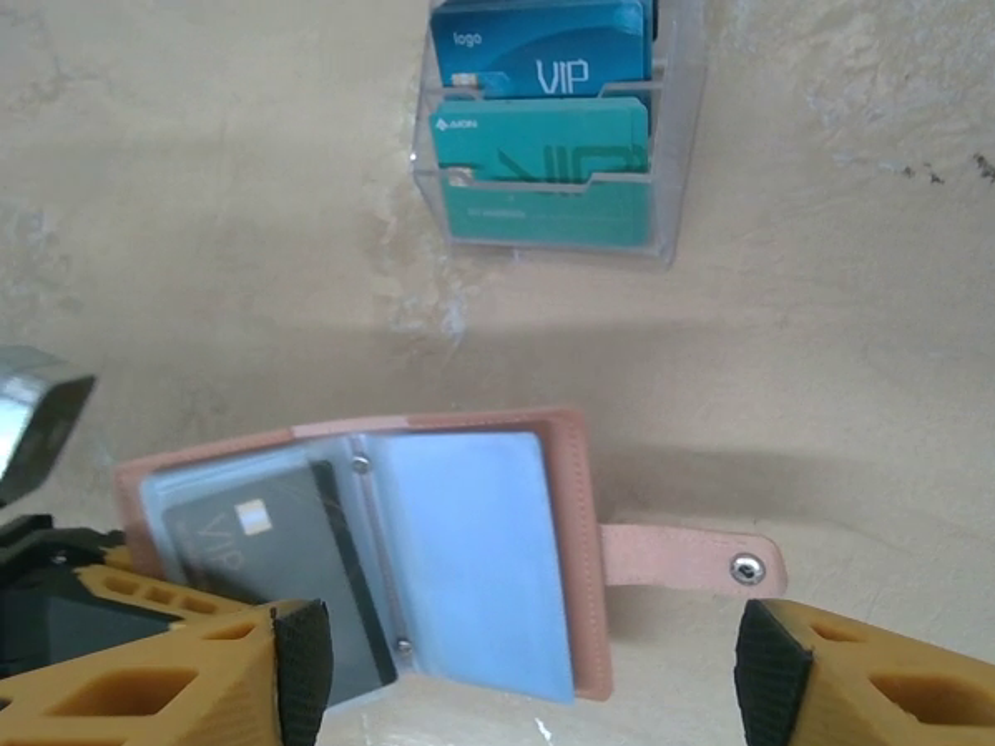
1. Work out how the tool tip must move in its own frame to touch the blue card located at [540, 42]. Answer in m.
right 0.002; up 0.081; forward 0.216
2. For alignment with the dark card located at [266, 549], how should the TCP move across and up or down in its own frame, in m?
left 0.088; down 0.069
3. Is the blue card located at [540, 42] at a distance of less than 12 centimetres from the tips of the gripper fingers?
no
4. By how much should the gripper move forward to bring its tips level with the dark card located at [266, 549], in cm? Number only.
9.9
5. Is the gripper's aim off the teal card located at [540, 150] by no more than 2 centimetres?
no
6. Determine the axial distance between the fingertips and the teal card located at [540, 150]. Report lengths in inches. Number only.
8.1
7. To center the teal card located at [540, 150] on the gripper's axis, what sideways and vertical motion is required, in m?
right 0.002; up 0.042
